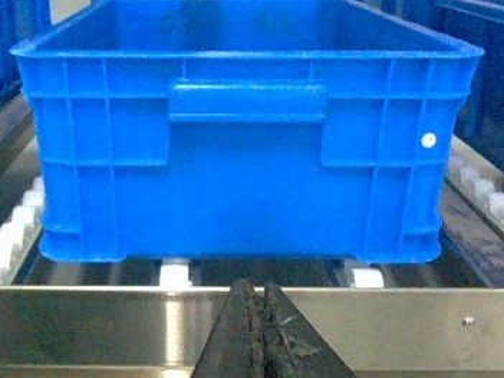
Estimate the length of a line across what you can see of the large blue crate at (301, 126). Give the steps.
True size ≈ 28.9 cm
Edges: (36, 126), (453, 126)
Size in the image = 453 − 36 = 417 px
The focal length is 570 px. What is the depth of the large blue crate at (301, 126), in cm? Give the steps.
Depth = focal length × true size ÷ size in the image = 570 × 28.9 ÷ 417 = 39.5 cm
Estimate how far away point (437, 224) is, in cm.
43.2
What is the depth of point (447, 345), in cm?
40.2
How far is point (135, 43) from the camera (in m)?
0.78
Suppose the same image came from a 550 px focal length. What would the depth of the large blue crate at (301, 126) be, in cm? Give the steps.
Depth = focal length × true size ÷ size in the image = 550 × 28.9 ÷ 417 = 38.1 cm
